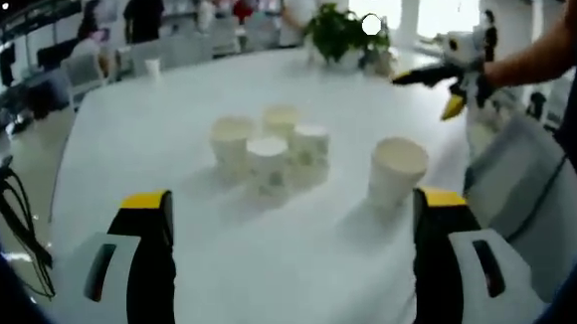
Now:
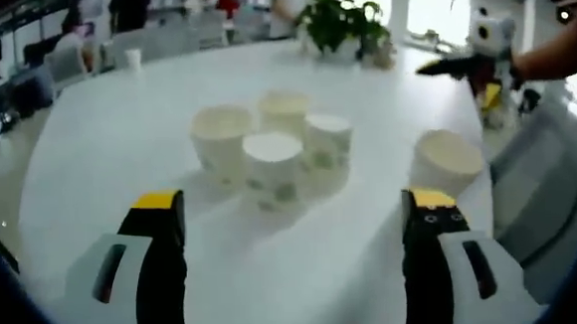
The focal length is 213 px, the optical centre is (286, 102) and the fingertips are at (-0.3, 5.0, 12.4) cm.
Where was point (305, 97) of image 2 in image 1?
[296, 111]
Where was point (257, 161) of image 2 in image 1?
[256, 157]
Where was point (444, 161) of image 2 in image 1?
[394, 163]
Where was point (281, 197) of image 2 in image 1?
[273, 183]
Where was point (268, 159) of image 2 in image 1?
[263, 155]
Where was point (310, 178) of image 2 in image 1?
[295, 171]
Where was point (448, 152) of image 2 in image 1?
[399, 155]
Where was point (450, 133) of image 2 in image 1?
[403, 140]
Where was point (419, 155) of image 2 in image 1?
[373, 159]
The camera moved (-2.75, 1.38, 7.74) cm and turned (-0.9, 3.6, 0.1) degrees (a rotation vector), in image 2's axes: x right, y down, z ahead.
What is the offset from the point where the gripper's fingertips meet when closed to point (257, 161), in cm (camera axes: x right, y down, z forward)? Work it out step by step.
Match in image 1: (256, 157)
Lens distortion: small
Corrected for the turn = (256, 157) rotated by (0.9, -3.6, -0.1) degrees = (242, 154)
Disparity in x = 242 - 257 = -15 px
Pixels from centre = 242 - 286 = -44 px
Depth = (focal length × move right - pixels from centre × move ahead) / disparity = (213 × (-2.75) - (-44) × 7.74) / (-15) = (-585.75 - (-340.56)) / (-15) = -245.19 / (-15) = 16.3 cm
Right of the camera ≈ -2.3 cm
Down from the camera ≈ 4.7 cm
From the fingertips = (right, down, depth) - fingertips = (-2.3, 4.7, 16.3) - (-0.3, 5.0, 12.4) = (-2.0, -0.3, 3.9) cm
Is that point where the fingertips would close? no
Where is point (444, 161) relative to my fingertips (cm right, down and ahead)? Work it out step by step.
Match in image 1: (394, 163)
Lens distortion: too large to triangulate
Depth ≈ 13.7 cm
Right of the camera ≈ 13.2 cm
Down from the camera ≈ 5.0 cm
From the fingertips = (right, down, depth) - fingertips = (13.2, 5.0, 13.7) - (-0.3, 5.0, 12.4) = (13.5, 0.0, 1.3) cm
Is that point where the fingertips would close? no
